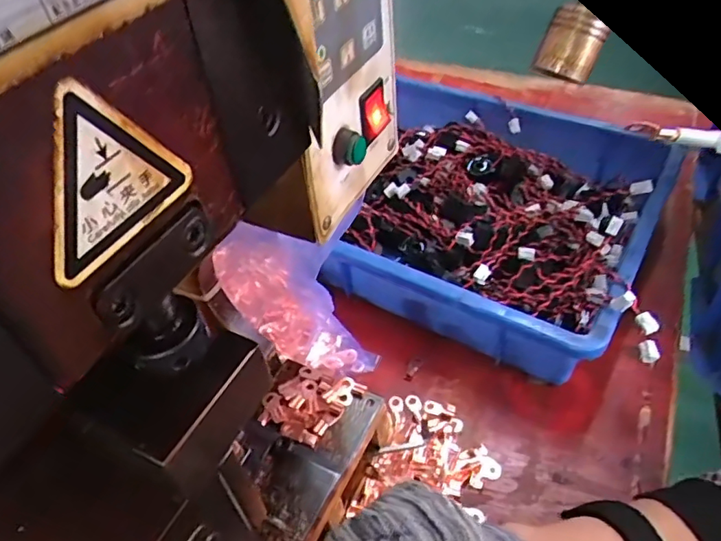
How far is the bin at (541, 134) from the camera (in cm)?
51.5
